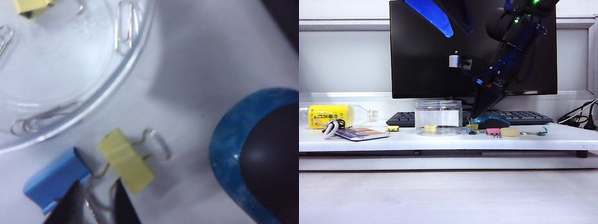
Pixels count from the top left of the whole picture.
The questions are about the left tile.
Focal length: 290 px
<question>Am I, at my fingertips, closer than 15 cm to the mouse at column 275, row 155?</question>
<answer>Yes</answer>
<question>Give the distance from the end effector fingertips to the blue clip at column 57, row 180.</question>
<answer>35 mm</answer>
